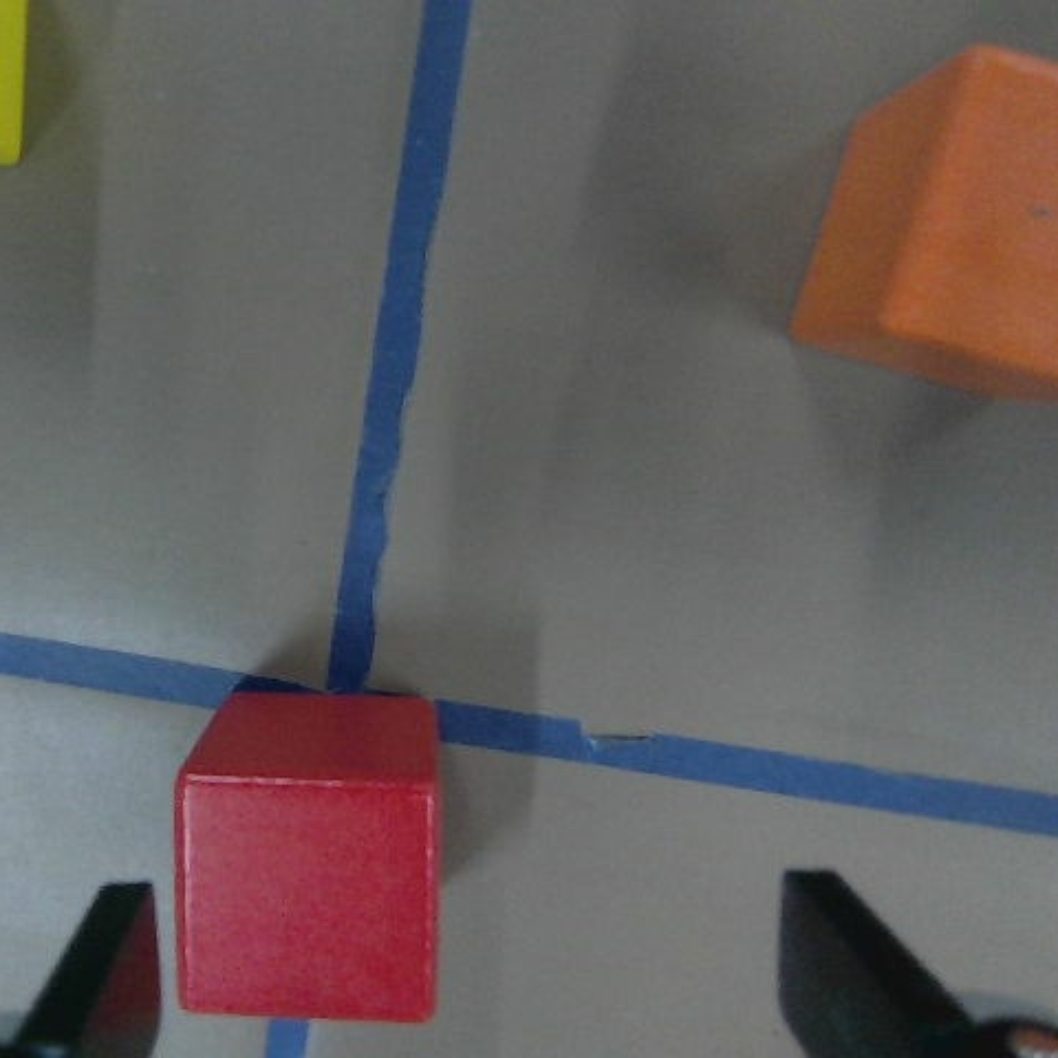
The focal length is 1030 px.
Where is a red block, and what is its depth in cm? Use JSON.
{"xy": [305, 792], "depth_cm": 18.8}
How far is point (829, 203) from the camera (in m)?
0.21
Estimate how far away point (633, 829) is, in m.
0.24
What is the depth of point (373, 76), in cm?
21.6
